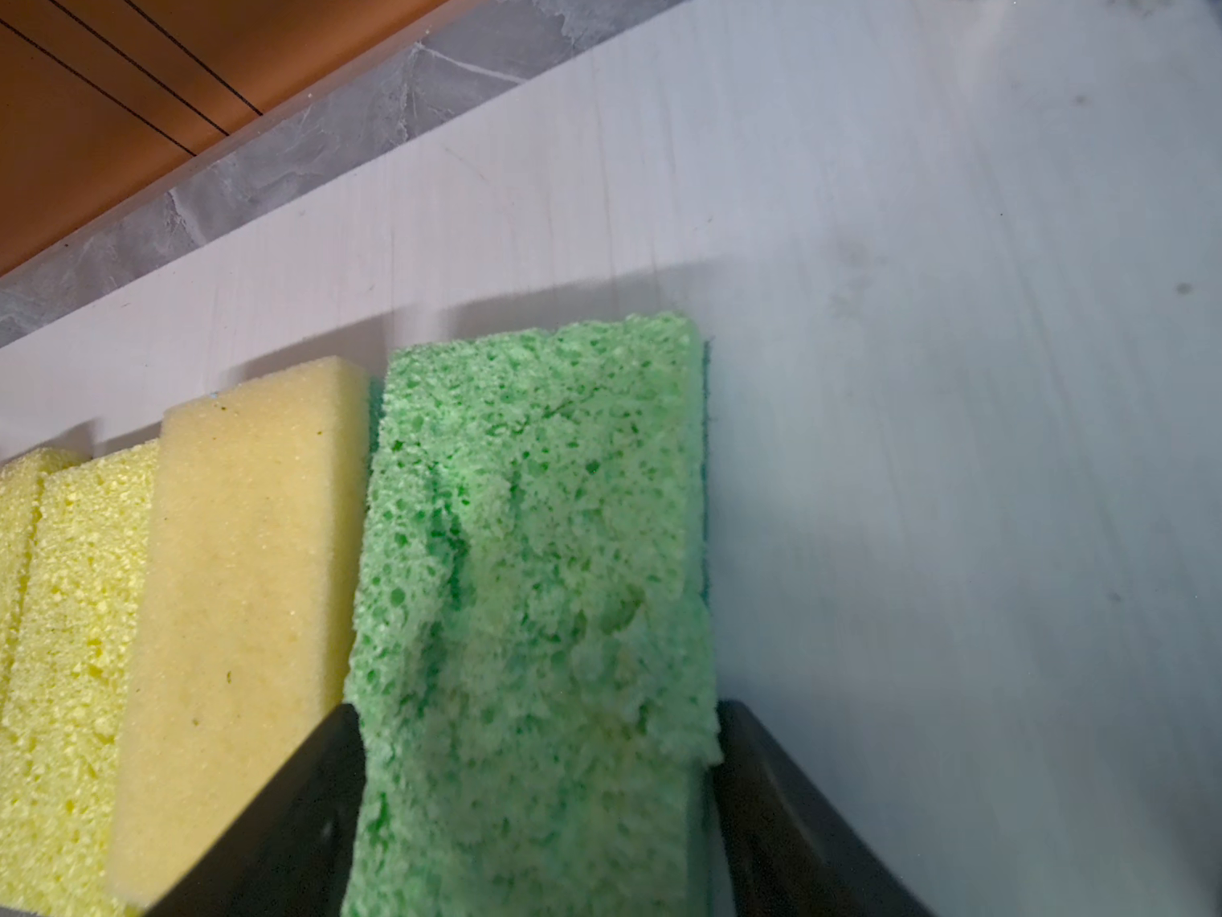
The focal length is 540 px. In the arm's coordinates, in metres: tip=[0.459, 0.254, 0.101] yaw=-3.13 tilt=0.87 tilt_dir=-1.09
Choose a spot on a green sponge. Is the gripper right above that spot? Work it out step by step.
Green sponge: pixel (530, 685)
Going straight down, the gripper lands at: (530, 729)
Gap right in the picture ≈ 0.000 m
Gap up in the picture ≈ 0.006 m
Picture right, in the arm's axes = (cos(yaw), sin(yaw)) = (cos(-3.13), sin(-3.13)) = (-1.000, -0.012)
Picture up, in the arm's axes = (-sin(yaw), cos(yaw)) = (0.012, -1.000)
Move = gap right · picture right + gap up · picture up = 0.000 · (-1.000, -0.012) + 0.006 · (0.012, -1.000) = (0.000, -0.006) m
Target = tip + move = (0.459, 0.254) + (0.000, -0.006) = (0.459, 0.248) m
Distance to move = √(0.000² + (-0.006)²) = 0.006 m
Lined up (within 0.02 m)? 0.006 < 0.02, so yes
